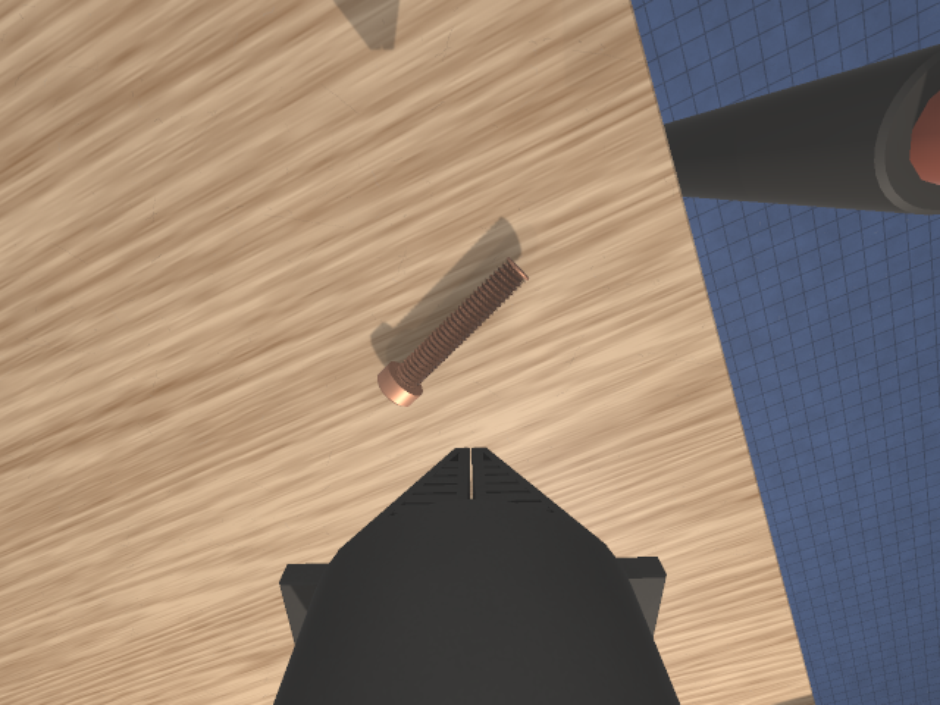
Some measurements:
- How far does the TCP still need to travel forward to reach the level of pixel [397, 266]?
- Around 15.0 centimeters.
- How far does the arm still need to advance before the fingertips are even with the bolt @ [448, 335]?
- Around 12.7 centimeters.
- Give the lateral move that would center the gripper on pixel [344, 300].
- Left 8.4 centimeters.
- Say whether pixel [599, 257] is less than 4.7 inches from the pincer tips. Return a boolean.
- False
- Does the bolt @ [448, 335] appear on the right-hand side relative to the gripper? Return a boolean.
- False
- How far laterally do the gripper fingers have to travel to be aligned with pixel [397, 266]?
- Left 4.7 centimeters.
